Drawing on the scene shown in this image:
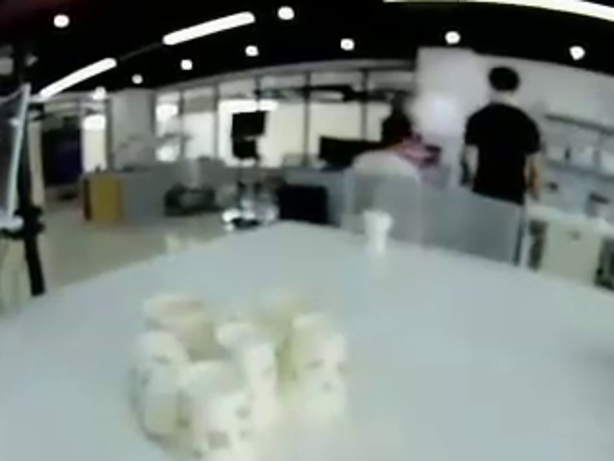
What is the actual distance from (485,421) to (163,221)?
5034mm

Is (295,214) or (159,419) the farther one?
(295,214)

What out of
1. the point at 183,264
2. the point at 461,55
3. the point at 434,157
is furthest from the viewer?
the point at 461,55

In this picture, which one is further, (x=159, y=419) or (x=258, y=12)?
(x=258, y=12)

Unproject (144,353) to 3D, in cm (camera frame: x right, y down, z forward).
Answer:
(-15.4, 11.3, 35.4)

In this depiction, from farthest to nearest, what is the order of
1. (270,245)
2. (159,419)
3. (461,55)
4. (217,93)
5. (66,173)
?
(217,93)
(66,173)
(461,55)
(270,245)
(159,419)

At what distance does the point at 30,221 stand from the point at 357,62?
5381 mm

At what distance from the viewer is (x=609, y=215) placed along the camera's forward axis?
3.72m

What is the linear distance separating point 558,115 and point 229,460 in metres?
5.01

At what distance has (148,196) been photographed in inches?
193.65

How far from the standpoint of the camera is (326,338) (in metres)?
0.37

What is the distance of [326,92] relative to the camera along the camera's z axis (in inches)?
217.88

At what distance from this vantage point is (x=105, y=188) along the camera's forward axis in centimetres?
468.3

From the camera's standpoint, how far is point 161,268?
836mm

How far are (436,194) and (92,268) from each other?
3194 millimetres

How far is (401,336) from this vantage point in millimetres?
560

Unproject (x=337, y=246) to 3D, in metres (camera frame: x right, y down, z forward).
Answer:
(0.080, 0.042, 1.065)

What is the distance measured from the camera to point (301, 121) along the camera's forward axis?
18.688ft

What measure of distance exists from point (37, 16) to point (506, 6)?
15.383 ft

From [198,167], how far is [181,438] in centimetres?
529.4

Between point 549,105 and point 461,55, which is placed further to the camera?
point 461,55

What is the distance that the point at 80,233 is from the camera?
4.51 metres

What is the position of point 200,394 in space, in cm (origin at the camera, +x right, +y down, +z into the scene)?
(-7.5, 11.4, 26.7)
